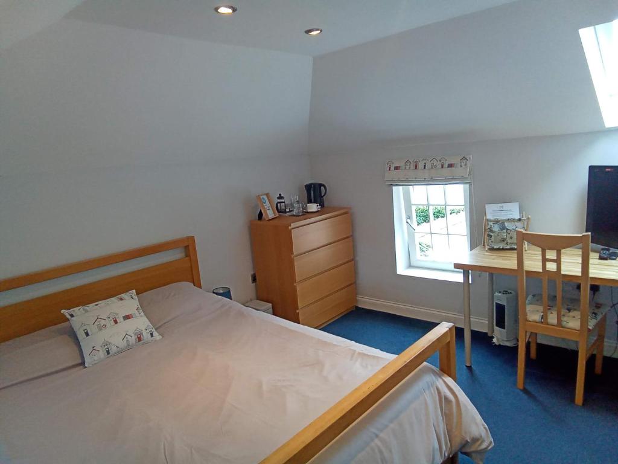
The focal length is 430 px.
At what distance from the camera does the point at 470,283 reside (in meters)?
3.45

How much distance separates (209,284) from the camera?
349 centimetres

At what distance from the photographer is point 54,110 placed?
7.45ft

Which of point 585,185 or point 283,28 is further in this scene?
point 585,185

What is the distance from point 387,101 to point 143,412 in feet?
8.31

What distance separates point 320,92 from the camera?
331 centimetres

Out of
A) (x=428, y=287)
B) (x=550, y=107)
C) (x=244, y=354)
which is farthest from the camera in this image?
(x=428, y=287)

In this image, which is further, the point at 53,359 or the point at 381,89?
the point at 381,89

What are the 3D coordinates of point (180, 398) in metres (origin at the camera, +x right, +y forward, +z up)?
(-0.57, 1.90, -0.74)

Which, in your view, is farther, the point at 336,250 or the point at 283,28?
the point at 336,250

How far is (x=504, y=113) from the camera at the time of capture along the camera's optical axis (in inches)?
114

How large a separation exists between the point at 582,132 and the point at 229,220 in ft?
8.72

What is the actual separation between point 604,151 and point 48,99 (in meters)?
3.30

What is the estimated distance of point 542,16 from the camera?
214cm

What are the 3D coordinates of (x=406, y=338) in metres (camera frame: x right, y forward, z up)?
(0.79, 3.44, -0.86)

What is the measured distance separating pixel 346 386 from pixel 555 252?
188 cm

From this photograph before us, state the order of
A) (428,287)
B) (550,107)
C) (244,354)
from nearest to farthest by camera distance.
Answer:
(244,354) → (550,107) → (428,287)

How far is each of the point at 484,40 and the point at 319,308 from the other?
238 centimetres

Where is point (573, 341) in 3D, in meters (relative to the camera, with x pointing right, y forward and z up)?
(1.89, 3.05, -0.78)

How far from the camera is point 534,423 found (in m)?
2.35

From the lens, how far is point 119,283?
286cm

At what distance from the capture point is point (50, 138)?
7.86 ft

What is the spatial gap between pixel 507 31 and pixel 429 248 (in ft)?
6.66
